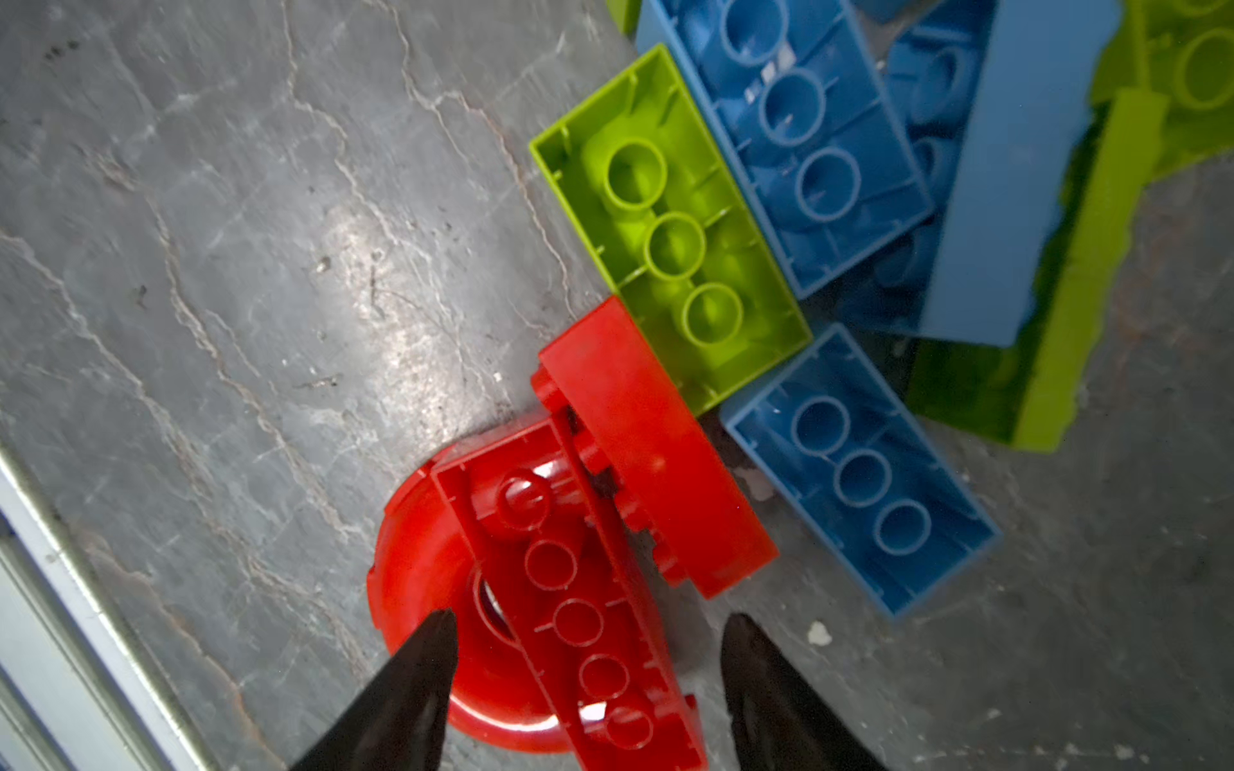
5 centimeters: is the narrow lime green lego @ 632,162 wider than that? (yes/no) no
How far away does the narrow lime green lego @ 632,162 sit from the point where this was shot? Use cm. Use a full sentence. From where the picture was taken, the narrow lime green lego @ 632,162 is about 9.1 centimeters away.
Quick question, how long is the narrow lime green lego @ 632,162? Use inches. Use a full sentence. Measured along its longest side, the narrow lime green lego @ 632,162 is about 2.5 inches.
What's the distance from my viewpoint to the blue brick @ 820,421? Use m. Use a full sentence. The camera sees the blue brick @ 820,421 at a depth of 0.102 meters.
